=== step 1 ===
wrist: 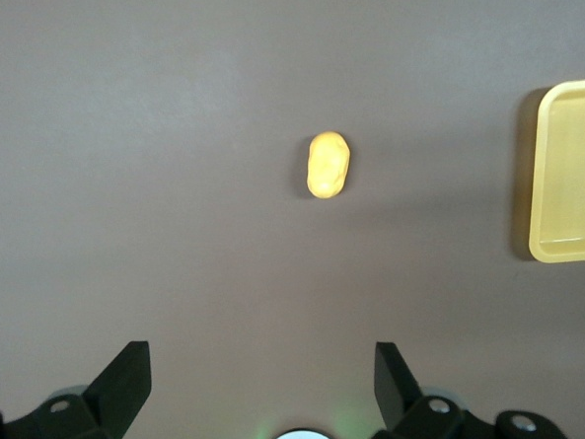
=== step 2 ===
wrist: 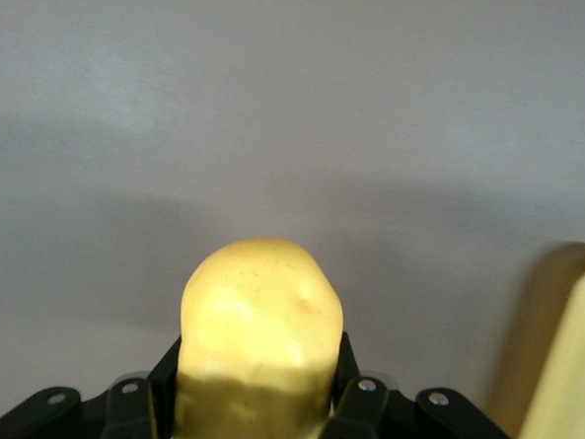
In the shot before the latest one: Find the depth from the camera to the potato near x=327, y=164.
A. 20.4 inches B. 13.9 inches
A
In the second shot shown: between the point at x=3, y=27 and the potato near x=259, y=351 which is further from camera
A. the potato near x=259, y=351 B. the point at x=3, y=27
B
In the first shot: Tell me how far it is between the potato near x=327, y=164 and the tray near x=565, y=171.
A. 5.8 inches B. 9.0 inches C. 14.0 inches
C
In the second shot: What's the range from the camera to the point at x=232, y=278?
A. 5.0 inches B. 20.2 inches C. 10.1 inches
A
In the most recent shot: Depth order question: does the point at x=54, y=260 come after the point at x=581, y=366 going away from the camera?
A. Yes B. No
A
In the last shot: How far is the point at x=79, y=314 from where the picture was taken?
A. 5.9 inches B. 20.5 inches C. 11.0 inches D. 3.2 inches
C
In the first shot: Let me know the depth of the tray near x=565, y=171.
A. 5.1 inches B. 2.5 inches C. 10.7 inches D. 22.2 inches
D
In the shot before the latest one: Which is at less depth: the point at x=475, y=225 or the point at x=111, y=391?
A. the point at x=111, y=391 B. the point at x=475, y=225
A
